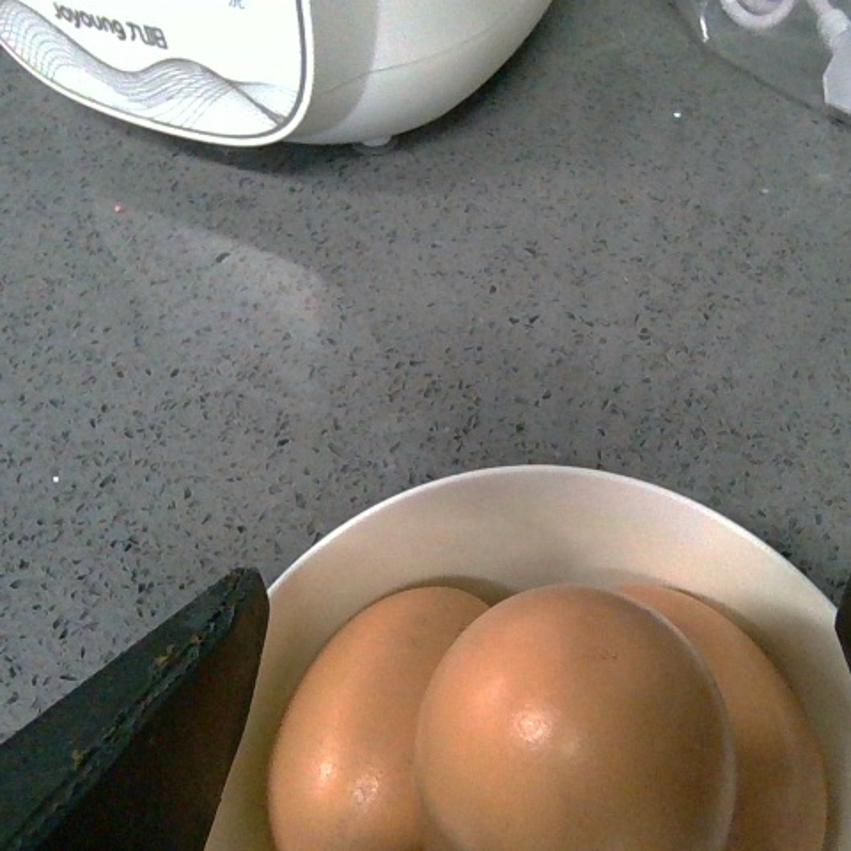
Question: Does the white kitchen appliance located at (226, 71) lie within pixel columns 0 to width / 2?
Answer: yes

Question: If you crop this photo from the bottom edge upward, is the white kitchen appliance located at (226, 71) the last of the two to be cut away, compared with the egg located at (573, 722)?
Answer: yes

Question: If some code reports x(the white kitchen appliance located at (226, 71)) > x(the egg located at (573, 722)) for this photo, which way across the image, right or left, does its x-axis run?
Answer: left

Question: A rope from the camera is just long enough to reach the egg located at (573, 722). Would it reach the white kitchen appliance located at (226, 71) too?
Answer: no

